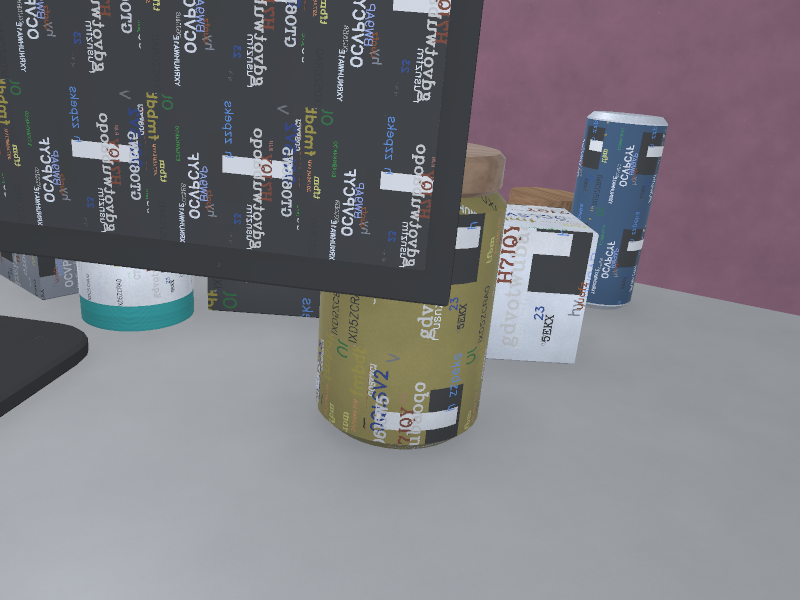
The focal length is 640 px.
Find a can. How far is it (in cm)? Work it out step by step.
Pixel: (617, 197)
Edge pixels: (594, 308), (628, 113)
Apparent size = sqrt((628 - 594)^2 + (308 - 113)^2) = 198 px
True size ≈ 13.3 cm
Depth = focal length * true size / apparent size = 640 * 13.3 / 198 = 43.0 cm
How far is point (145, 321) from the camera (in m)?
0.360
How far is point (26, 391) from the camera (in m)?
0.279
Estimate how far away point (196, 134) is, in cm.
20.6
